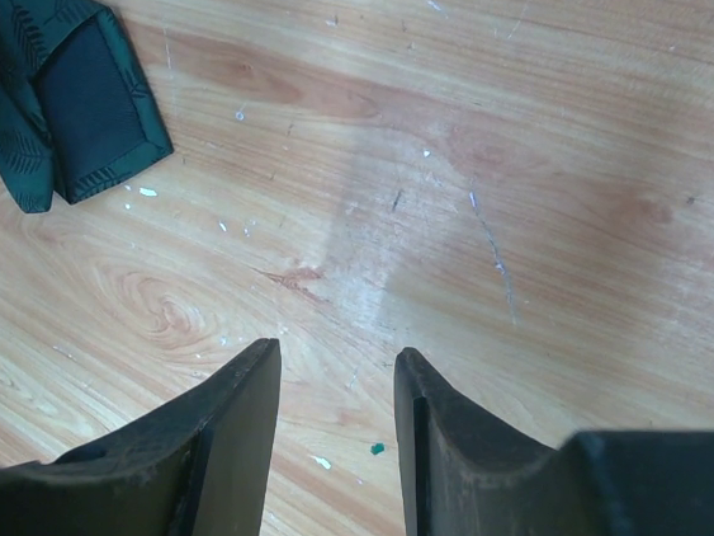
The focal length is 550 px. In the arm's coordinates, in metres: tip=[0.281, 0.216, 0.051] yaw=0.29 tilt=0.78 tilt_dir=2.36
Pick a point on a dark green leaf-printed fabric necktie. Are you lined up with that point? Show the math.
Dark green leaf-printed fabric necktie: pixel (4, 56)
Where the gripper would land if it went straight down: (385, 320)
Offset right in the picture ≈ -0.165 m
Offset up in the picture ≈ 0.096 m
Picture right, in the arm's axes = (cos(yaw), sin(yaw)) = (cos(0.29), sin(0.29)) = (0.958, 0.286)
Picture up, in the arm's axes = (-sin(yaw), cos(yaw)) = (-0.286, 0.958)
Move = offset right · picture right + offset up · picture up = -0.165 · (0.958, 0.286) + 0.096 · (-0.286, 0.958) = (-0.186, 0.045) m
Goal = tip + move = (0.281, 0.216) + (-0.186, 0.045) = (0.095, 0.261) m
Length of the move = √((-0.186)² + 0.045²) = 0.191 m
Lined up (within 0.02 m)? 0.191 ≥ 0.02, so no
